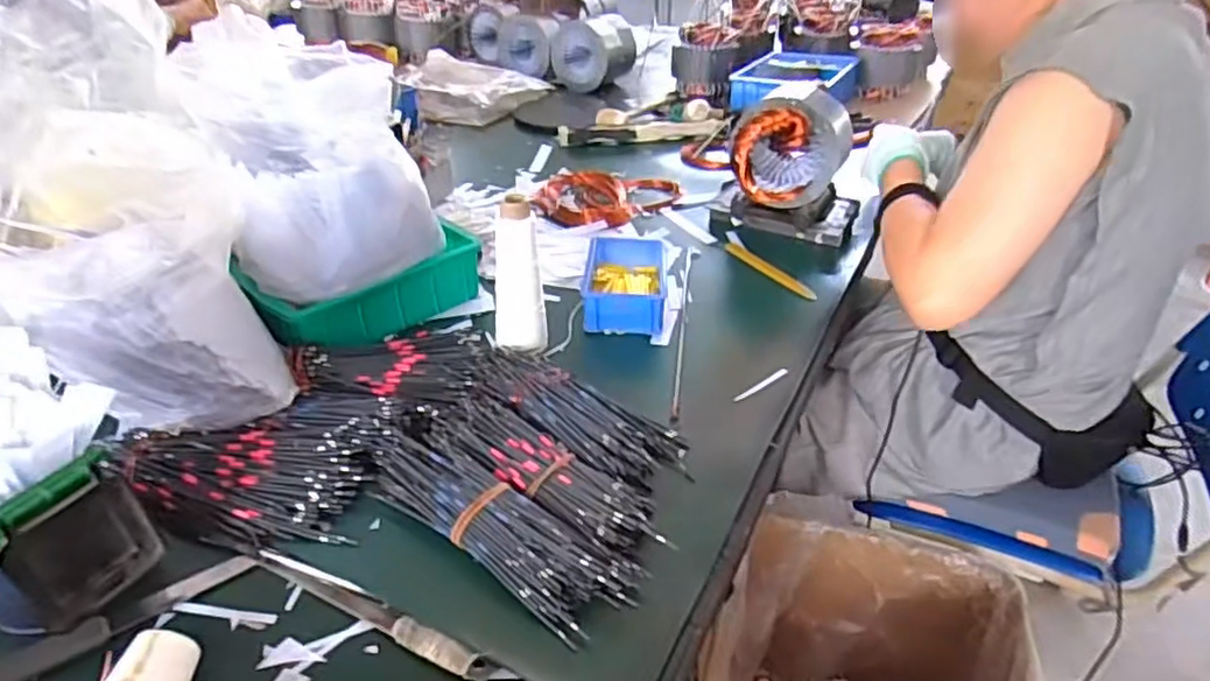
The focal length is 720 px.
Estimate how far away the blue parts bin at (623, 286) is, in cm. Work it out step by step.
Endpoints: (623, 237), (623, 334)
True size ≈ 12.0 cm
Size in pixels = 334 − 237 = 97 px
Distance from the camera = focal length × true size / size in pixels = 720 × 12.0 / 97 = 89.1 cm
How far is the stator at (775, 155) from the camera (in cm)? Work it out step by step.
Endpoints: (803, 81), (803, 241)
True size ≈ 22.4 cm
Size in pixels = 241 − 81 = 160 px
Distance from the camera = focal length × true size / size in pixels = 720 × 22.4 / 160 = 100.8 cm
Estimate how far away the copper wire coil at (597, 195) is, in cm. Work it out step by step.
Endpoints: (532, 196), (678, 200)
True size ≈ 23.0 cm
Size in pixels = √((678 − 532)² + (200 − 196)²) = 146 px
Distance from the camera = focal length × true size / size in pixels = 720 × 23.0 / 146 = 113.4 cm
